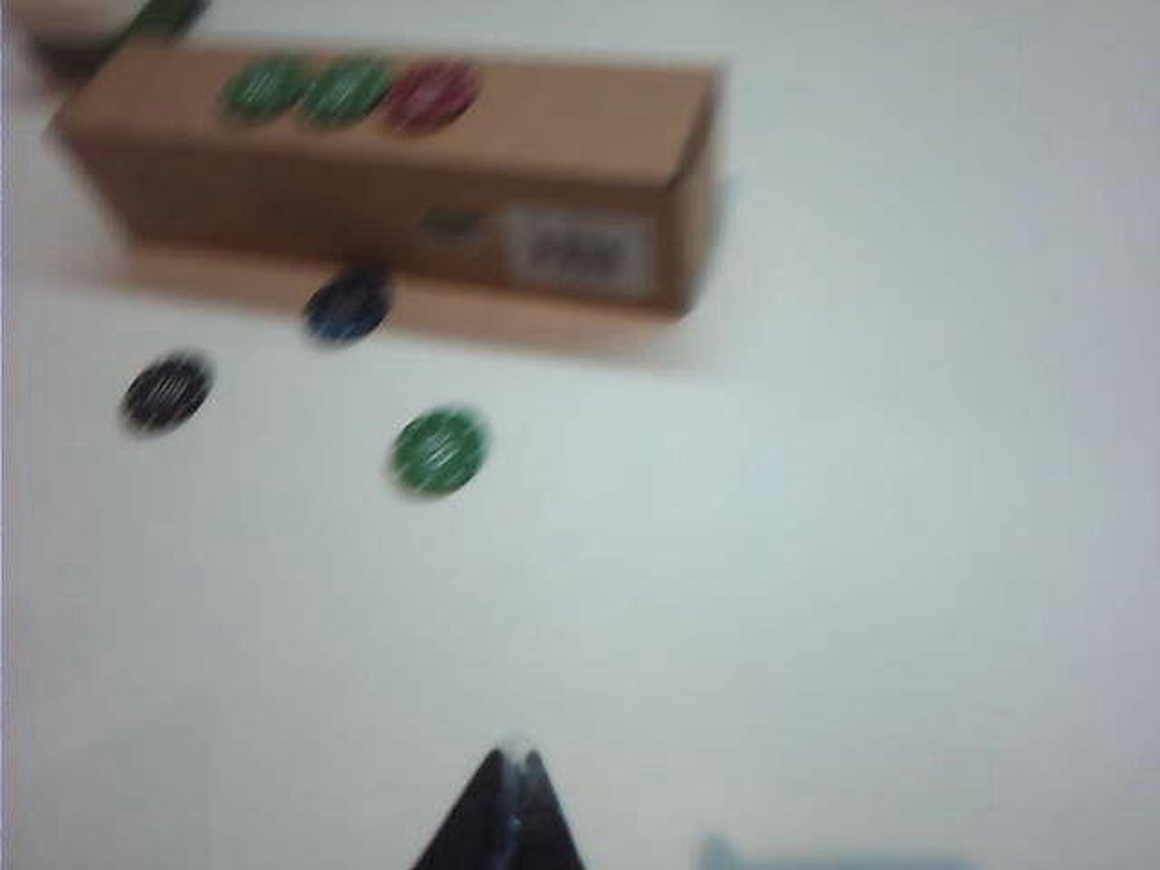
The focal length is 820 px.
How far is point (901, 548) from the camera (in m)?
0.276
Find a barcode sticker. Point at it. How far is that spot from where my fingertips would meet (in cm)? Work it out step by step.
Where the fingertips would meet: pixel (513, 753), depth ≈ 9.6 cm
Barcode sticker: pixel (589, 252), depth ≈ 32.6 cm
Ahead = object depth - fingertip depth = 32.6 - 9.6 = 23.0 cm
Right of the fingertips ≈ 0.9 cm
Down from the fingertips ≈ -10.8 cm
Straight-line distance = sqrt(ahead^2 + right^2 + down^2) = sqrt(23.0^2 + 0.9^2 + (-10.8)^2) = 25.4 cm
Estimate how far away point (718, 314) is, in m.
0.338
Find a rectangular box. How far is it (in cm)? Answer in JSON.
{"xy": [570, 185], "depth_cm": 30.1}
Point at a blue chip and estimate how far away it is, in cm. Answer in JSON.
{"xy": [352, 303], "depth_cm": 37.3}
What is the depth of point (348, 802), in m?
0.262
